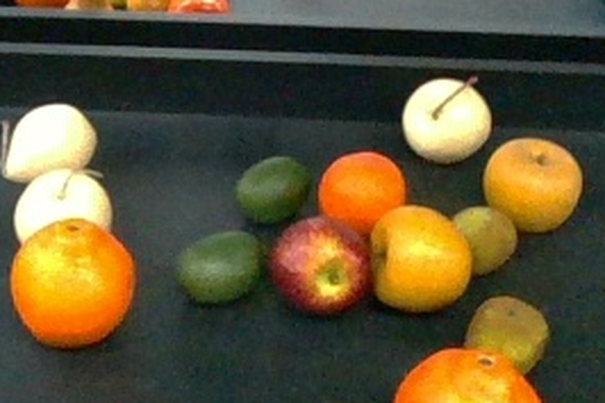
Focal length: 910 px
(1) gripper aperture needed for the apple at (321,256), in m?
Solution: Roughly 0.081 m.
